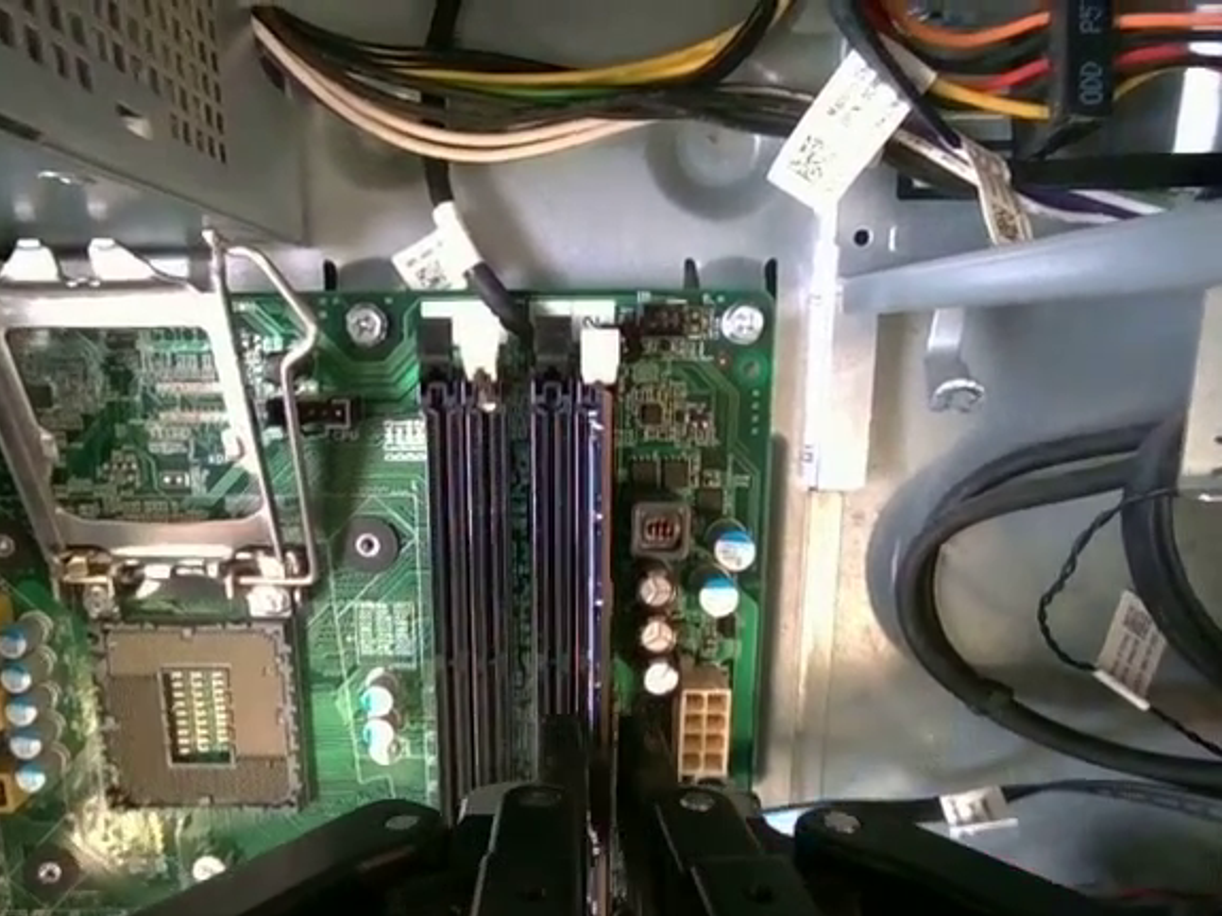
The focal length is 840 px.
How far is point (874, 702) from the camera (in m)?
0.193
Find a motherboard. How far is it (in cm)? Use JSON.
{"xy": [266, 589], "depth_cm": 16.9}
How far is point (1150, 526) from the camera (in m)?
0.155
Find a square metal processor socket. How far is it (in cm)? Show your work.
Pixel: (198, 706)
Edge pixels: (107, 715), (296, 715)
Size in the image = 296 - 107 = 189 px
Real size: about 4.0 cm
Depth = focal length * real size / size in the image = 840 * 4.0 / 189 = 17.8 cm
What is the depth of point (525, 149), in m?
0.157
